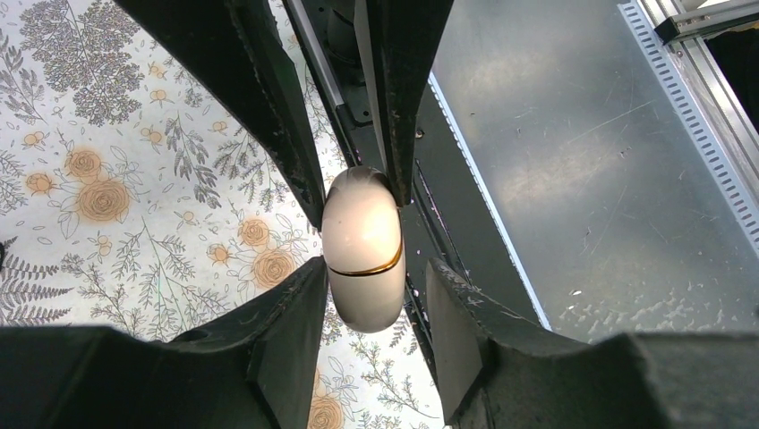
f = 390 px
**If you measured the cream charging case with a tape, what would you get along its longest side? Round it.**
That's around 0.05 metres.

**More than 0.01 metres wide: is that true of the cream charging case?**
Yes.

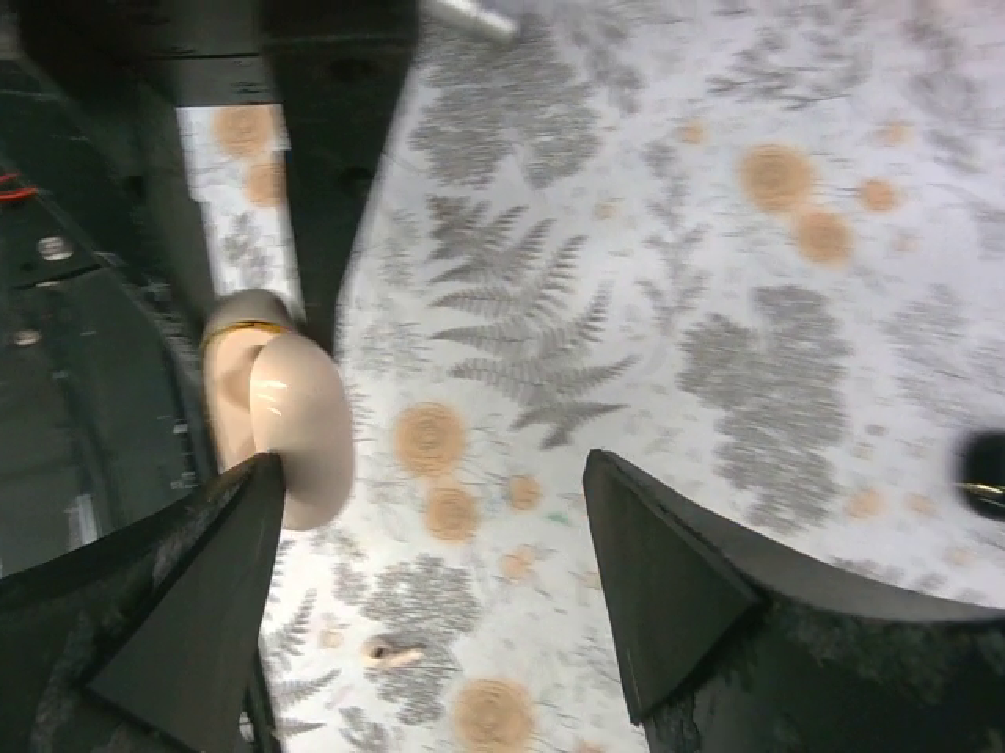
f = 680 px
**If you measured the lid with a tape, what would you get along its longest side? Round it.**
That's around 0.04 metres.

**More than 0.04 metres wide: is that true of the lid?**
No.

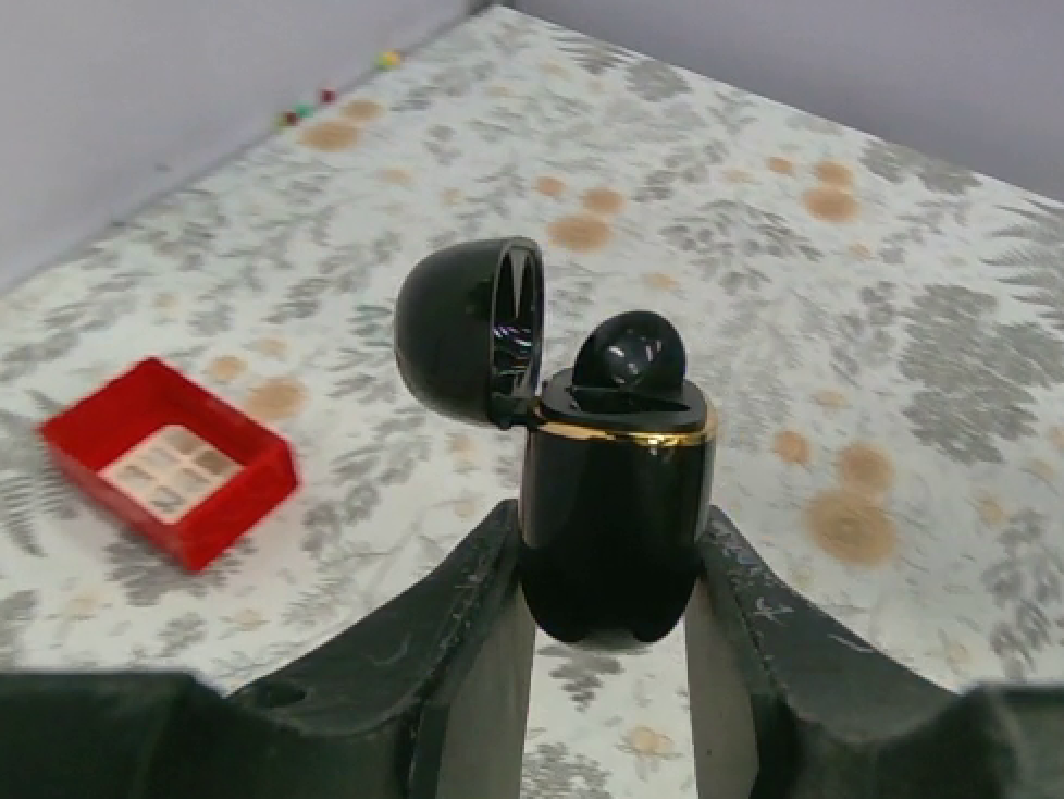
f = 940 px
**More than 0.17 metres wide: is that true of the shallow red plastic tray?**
No.

